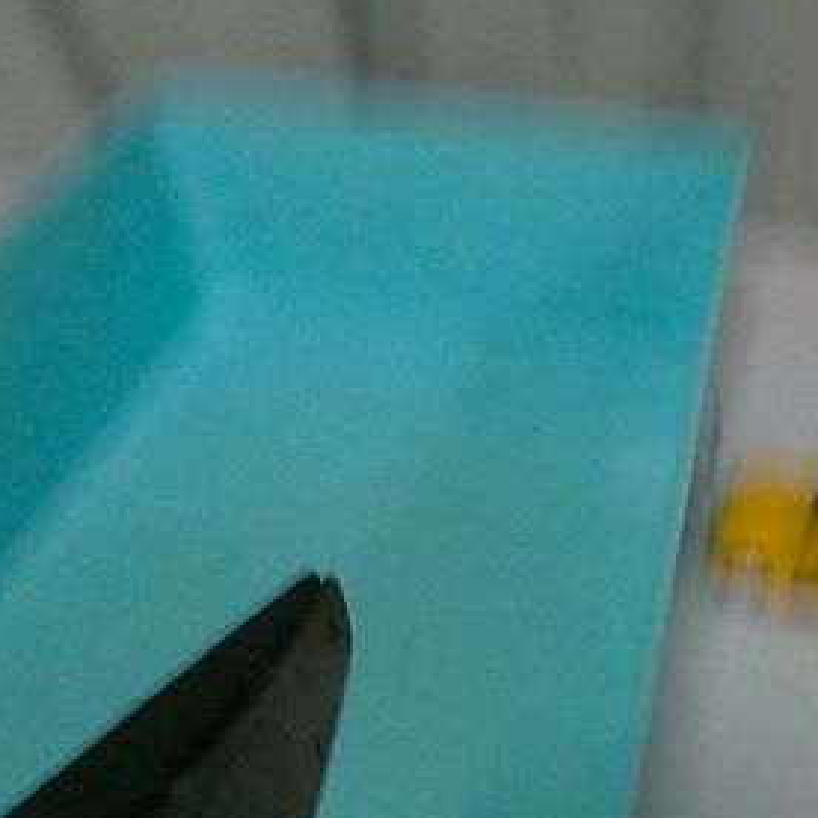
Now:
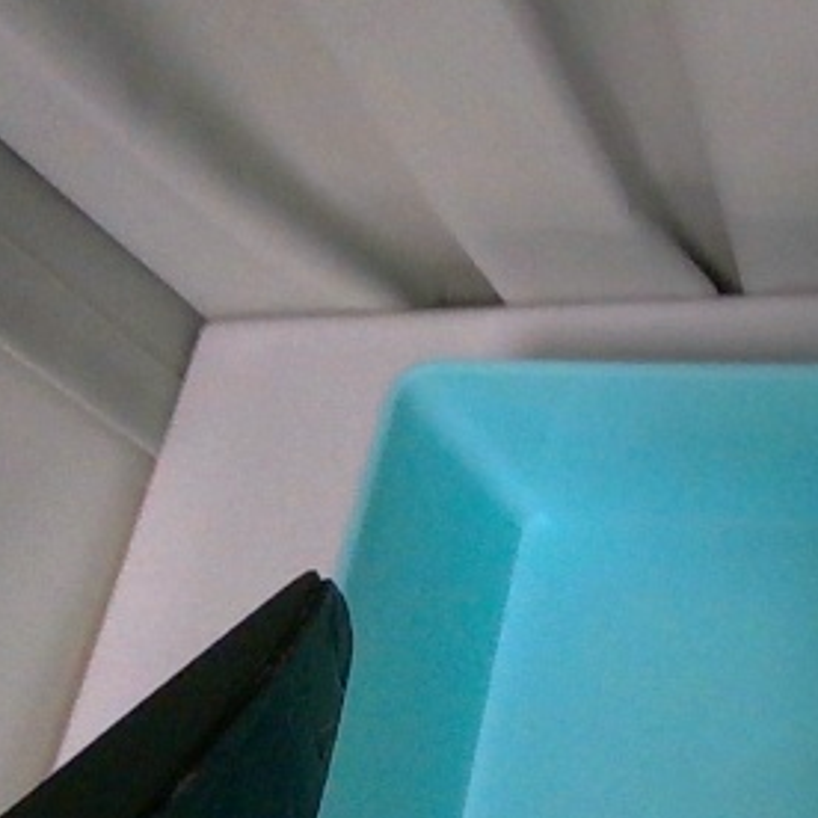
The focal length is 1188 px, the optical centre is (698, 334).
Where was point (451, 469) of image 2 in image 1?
[161, 193]
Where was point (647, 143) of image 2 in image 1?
[379, 5]
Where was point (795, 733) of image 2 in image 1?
[399, 437]
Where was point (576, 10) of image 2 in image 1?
out of view
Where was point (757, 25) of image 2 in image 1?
out of view
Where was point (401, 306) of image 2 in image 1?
hidden
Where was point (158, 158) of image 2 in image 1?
out of view
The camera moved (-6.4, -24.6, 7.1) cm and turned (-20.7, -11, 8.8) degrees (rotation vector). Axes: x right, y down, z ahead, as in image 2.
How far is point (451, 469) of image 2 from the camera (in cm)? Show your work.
Same point in image 1: (161, 193)
Lens distortion: small
Without the rotation = (161, 193) rotated by (20.7, 11, -8.8) degrees = (330, -181)
Disparity in y = -181 - 469 = -650 px
Pixels from centre = -181 - 334 = -515 px
Depth = (focal length · move down - pixels from centre · move ahead) / disparity = (1188 · (-24.6) - (-515) · 7.1) / (-650) = (-29224.8 - (-3656.5)) / (-650) = -25568.3 / (-650) = 39.3 cm
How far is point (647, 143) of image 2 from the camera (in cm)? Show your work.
Same point in image 1: (379, 5)
Lens distortion: small
Without the rotation = (379, 5) rotated by (20.7, 11, -8.8) degrees = (493, -460)
Disparity in y = -460 - 143 = -603 px
Pixels from centre = -460 - 334 = -794 px
Depth = (focal length · move down - pixels from centre · move ahead) / disparity = (1188 · (-24.6) - (-794) · 7.1) / (-603) = (-29224.8 - (-5637.4)) / (-603) = -23587.4 / (-603) = 39.1 cm
